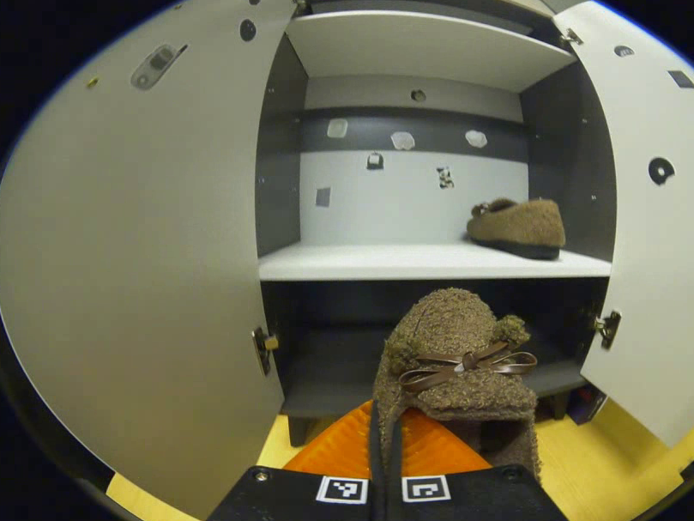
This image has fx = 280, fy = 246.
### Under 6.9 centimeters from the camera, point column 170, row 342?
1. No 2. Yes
1

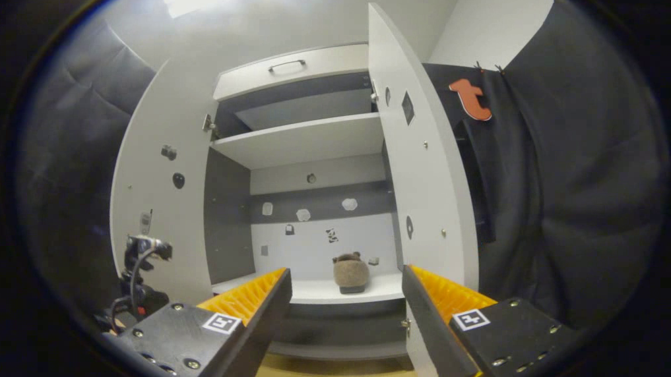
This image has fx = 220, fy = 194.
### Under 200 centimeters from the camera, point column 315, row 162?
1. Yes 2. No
1

